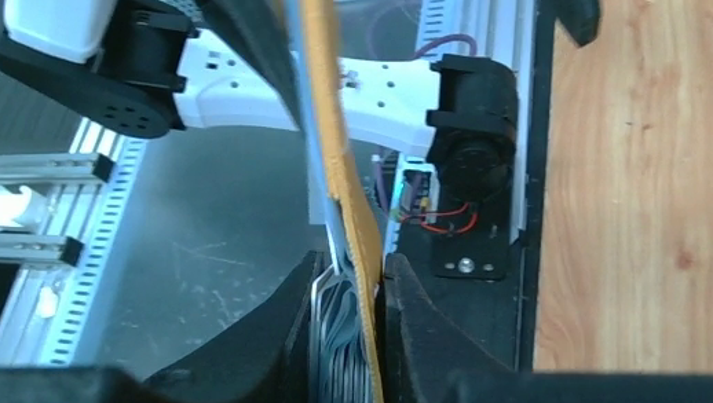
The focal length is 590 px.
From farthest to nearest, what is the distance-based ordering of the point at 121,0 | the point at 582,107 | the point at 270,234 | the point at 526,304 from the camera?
1. the point at 270,234
2. the point at 582,107
3. the point at 526,304
4. the point at 121,0

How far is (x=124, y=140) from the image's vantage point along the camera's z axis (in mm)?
763

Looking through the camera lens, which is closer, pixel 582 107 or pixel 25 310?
pixel 582 107

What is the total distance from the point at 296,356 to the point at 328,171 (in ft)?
0.113

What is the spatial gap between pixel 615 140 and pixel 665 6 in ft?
0.535

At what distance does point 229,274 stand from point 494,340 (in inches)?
11.03

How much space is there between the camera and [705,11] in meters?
0.558

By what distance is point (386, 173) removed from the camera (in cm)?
61.1

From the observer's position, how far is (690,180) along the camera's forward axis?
1.628ft

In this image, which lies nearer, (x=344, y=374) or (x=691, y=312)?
(x=344, y=374)

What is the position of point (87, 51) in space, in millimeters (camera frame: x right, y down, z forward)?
(-178, -100, 397)

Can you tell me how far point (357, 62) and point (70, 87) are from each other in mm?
205

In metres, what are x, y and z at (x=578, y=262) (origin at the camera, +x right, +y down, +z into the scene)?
(0.192, 0.052, 0.502)

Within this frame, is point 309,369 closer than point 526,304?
Yes

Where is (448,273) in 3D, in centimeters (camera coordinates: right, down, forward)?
(8.3, 6.5, 53.5)

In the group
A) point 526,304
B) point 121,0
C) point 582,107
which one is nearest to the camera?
point 121,0

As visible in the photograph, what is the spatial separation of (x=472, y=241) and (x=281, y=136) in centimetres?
26.1

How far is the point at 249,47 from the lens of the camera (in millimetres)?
157

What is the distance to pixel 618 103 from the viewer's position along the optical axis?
0.550 metres

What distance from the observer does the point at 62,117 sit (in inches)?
84.83

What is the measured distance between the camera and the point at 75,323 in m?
0.667

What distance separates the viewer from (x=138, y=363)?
2.018 ft

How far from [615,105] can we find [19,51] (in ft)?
1.622
